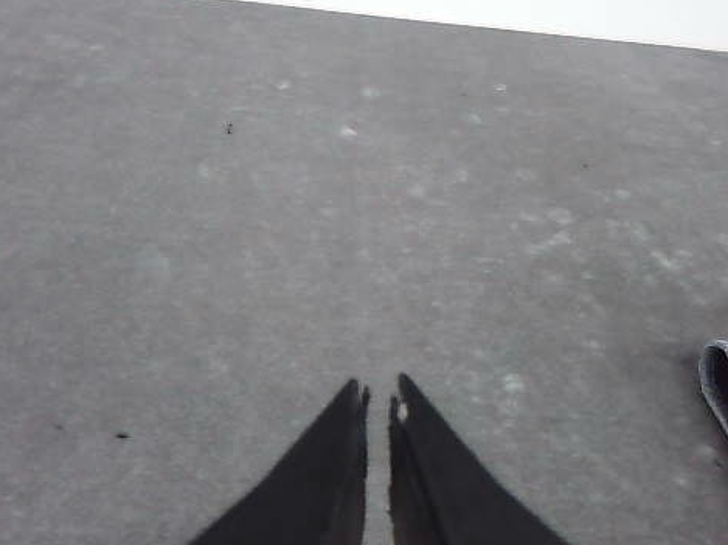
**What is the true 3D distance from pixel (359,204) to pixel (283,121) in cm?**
11

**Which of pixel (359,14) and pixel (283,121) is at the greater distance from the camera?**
pixel (359,14)

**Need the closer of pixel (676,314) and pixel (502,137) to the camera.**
pixel (676,314)

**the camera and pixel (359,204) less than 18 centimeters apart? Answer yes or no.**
No.

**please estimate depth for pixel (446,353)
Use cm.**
31

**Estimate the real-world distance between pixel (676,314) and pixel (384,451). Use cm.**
28

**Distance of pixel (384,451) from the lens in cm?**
12

